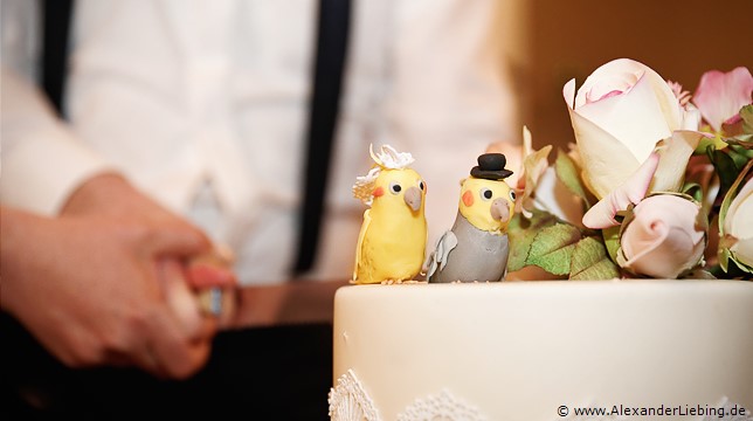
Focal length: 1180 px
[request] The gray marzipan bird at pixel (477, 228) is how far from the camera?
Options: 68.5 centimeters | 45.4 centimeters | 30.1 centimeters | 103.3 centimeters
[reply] 45.4 centimeters
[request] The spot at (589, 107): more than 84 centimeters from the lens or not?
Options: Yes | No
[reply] No
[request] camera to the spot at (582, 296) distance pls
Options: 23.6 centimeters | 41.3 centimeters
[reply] 41.3 centimeters
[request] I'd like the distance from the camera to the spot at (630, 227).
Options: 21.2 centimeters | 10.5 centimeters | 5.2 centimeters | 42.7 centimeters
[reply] 42.7 centimeters
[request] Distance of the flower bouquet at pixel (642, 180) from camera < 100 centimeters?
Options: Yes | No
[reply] Yes
